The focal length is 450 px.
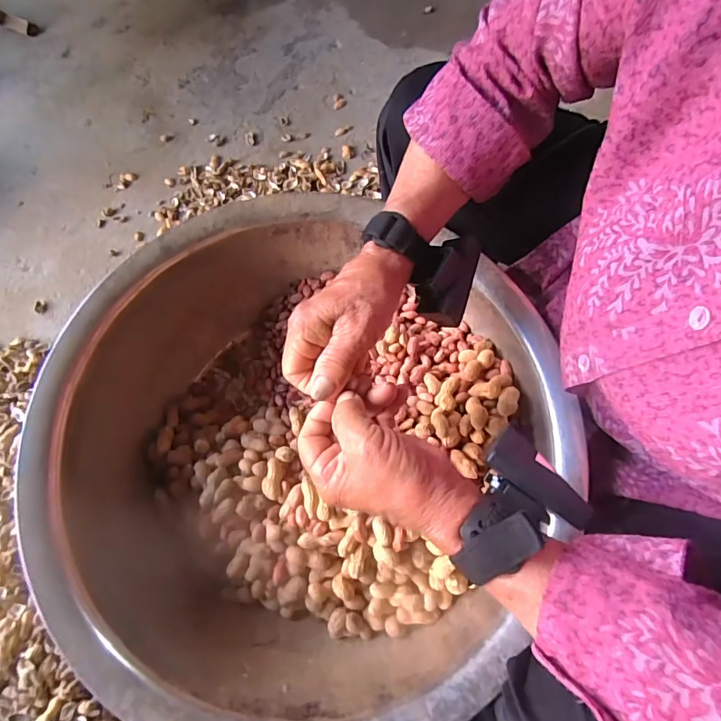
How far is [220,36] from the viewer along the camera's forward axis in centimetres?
85.0

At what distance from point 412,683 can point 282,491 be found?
17.5 centimetres

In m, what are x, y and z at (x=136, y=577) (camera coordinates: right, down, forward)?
(-0.200, 0.191, 0.401)

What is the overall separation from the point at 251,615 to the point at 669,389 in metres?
0.39

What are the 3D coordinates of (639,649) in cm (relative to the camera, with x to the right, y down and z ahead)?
(12.9, 13.3, 22.4)

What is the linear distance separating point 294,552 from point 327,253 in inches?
11.71

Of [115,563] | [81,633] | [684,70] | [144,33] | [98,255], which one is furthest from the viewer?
[144,33]

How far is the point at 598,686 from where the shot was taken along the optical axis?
23.0 cm

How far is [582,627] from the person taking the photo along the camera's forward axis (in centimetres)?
23.5

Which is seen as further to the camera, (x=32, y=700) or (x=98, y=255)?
(x=98, y=255)

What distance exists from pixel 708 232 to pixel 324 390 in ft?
0.75

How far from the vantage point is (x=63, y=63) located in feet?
2.86

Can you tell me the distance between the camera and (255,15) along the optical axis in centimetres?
84.0

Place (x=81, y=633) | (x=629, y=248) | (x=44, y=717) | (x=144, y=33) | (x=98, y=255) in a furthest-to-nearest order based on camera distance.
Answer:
1. (x=144, y=33)
2. (x=98, y=255)
3. (x=44, y=717)
4. (x=81, y=633)
5. (x=629, y=248)

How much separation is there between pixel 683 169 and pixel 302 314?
0.23 meters

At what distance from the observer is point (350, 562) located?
0.39 m

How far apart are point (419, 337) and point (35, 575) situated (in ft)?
1.23

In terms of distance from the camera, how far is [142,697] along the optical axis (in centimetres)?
30.8

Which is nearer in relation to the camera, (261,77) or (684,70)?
(684,70)

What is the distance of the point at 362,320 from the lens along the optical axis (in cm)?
30.1

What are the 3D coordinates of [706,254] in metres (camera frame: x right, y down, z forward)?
(0.178, -0.056, 0.238)

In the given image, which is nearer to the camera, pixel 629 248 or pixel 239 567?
pixel 629 248

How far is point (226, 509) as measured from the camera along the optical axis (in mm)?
411
